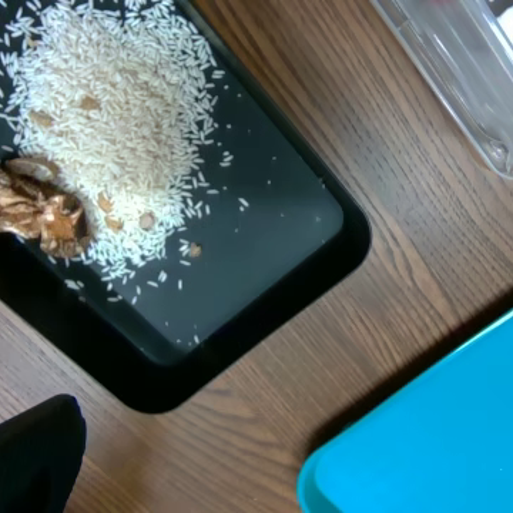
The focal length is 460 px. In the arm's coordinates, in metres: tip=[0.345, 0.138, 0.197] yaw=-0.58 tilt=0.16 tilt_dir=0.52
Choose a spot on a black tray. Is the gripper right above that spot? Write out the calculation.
Black tray: pixel (284, 248)
Where the gripper would land: (283, 211)
Error right in the picture ≈ 0.001 m
Error up in the picture ≈ -0.025 m
Picture right, in the arm's axes = (cos(yaw), sin(yaw)) = (cos(-0.58), sin(-0.58)) = (0.836, -0.548)
Picture up, in the arm's axes = (-sin(yaw), cos(yaw)) = (0.548, 0.836)
Move = error right × picture right + error up × picture up = 0.001 × (0.836, -0.548) + (-0.025) × (0.548, 0.836) = (-0.013, -0.021) m
New position = tip + move = (0.345, 0.138) + (-0.013, -0.021) = (0.332, 0.117) m
Length of the move = √((-0.013)² + (-0.021)²) = 0.025 m
Lined up (within 0.02 m)? 0.025 ≥ 0.02, so no
